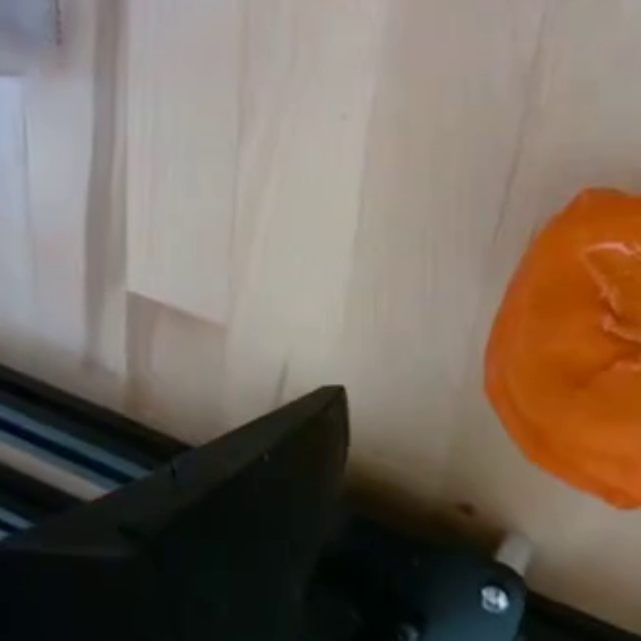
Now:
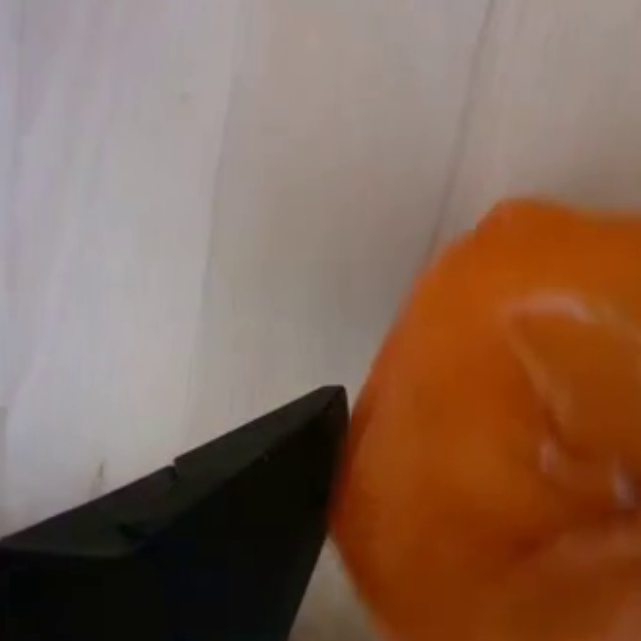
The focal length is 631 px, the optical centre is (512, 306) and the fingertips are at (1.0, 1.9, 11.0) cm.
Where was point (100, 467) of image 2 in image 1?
[284, 366]
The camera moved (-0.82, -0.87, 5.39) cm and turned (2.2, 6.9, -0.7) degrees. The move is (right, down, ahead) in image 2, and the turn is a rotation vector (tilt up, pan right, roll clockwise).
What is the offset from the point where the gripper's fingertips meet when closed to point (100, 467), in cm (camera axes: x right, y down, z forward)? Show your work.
Match in image 1: (284, 366)
Lens distortion: small
With the camera's turn undone = (284, 366) rotated by (-2.2, -6.9, 0.7) degrees = (192, 391)
Parallax in x = 192 - 100 = 92 px
Pixels from centre = 192 - 512 = -320 px
Depth = (focal length * move right - pixels from centre * move ahead) / parallax = (631 * (-0.82) - (-320) * 5.39) / 92 = (-517.42 - (-1724.8)) / 92 = 1207.38 / 92 = 13.1 cm
Right of the camera = (x - centre x) * depth / focal length = (100 - 512) * 13.1 / 631 = -8.6 cm
Down from the camera = (y - centre y) * depth / focal length = (467 - 306) * 13.1 / 631 = 3.3 cm
From the fingertips = (right, down, depth) - fingertips = (-8.6, 3.3, 13.1) - (1.0, 1.9, 11.0) = (-9.6, 1.4, 2.1) cm
Would closing now pinch that exact spot? no
